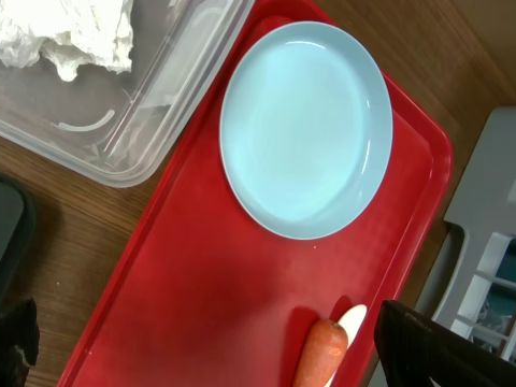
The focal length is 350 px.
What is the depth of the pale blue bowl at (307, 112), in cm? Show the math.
True size ≈ 18.8 cm
Opposite edges: (306, 22), (306, 239)
Apparent size = 239 - 22 = 217 px
Depth = focal length * true size / apparent size = 350 * 18.8 / 217 = 30.3 cm
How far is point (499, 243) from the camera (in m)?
0.372
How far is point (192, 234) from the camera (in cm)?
28.9
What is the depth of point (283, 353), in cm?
34.4
